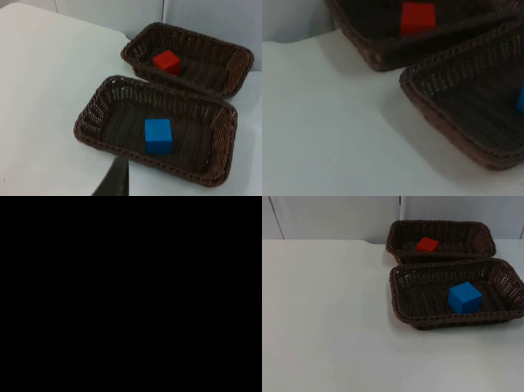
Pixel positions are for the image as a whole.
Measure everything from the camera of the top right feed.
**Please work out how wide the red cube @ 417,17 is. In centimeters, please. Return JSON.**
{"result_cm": 4.9}

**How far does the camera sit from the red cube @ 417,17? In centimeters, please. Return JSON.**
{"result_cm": 68.2}

